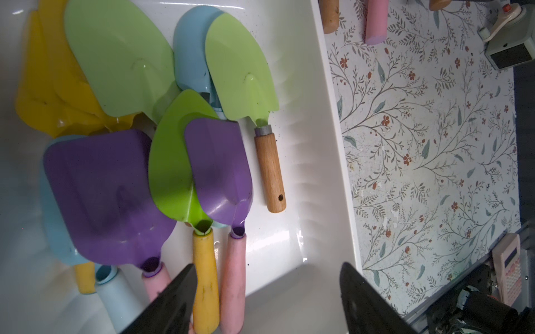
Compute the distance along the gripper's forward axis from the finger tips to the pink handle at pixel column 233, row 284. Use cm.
4.5
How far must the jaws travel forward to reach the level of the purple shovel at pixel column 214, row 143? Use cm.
8.1
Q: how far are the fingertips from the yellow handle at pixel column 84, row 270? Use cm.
14.6
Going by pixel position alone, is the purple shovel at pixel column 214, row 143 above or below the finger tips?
above
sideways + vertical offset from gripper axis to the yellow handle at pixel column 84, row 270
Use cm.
left by 13.7, then down by 4.0
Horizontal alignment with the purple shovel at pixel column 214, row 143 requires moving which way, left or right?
left
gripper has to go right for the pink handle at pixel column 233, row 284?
no
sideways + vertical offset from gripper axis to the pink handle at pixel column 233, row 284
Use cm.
left by 3.1, then down by 8.0
